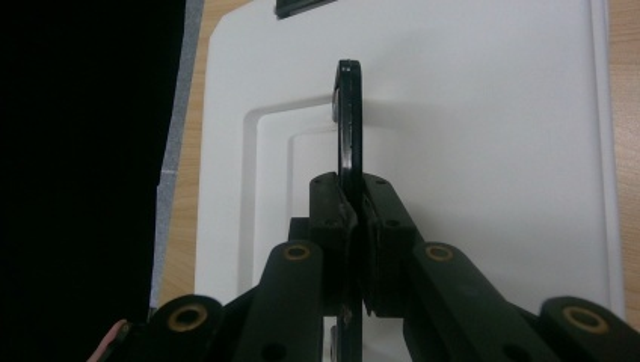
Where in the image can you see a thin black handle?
(347,119)

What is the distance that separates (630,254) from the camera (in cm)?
20.6

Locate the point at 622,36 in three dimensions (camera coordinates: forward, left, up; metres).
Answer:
(0.215, -0.199, 0.094)

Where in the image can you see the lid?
[483, 151]

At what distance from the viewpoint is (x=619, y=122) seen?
0.212 m

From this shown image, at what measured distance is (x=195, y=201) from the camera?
41.6 cm

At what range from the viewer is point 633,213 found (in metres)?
0.206

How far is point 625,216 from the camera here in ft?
0.682

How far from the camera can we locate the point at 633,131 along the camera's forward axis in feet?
0.686

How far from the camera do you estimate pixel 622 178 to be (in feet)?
0.689

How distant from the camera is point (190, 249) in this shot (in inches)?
16.29

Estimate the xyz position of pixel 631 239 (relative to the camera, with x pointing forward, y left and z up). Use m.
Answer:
(0.206, -0.197, -0.037)
